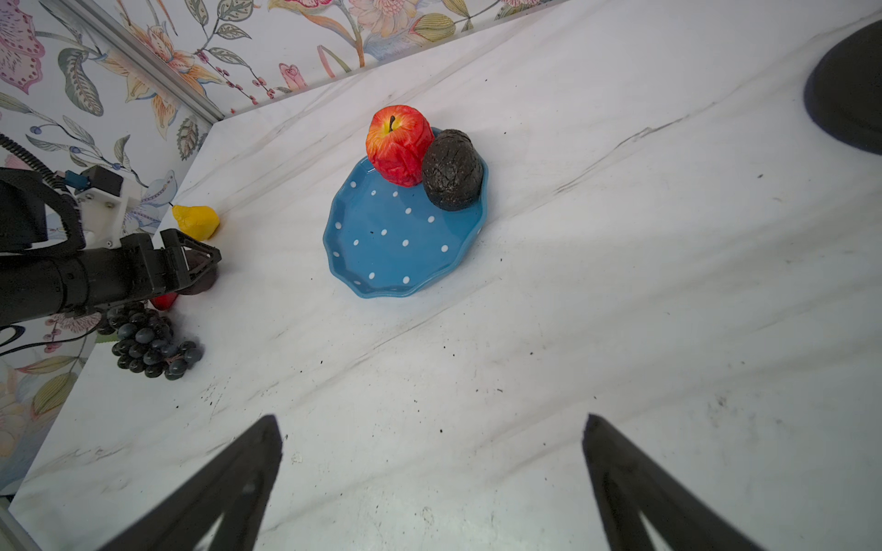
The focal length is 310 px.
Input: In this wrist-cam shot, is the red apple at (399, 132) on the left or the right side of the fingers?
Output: Left.
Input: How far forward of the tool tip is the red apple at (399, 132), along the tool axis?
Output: 0.258m.
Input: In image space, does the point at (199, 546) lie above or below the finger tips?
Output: Below.
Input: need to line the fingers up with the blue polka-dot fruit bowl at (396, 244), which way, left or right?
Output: Left.
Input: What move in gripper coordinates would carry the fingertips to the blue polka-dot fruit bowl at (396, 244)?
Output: Left: 0.039m; down: 0.041m; forward: 0.241m.
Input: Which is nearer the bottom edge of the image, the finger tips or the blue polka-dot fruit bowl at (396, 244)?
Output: The finger tips.
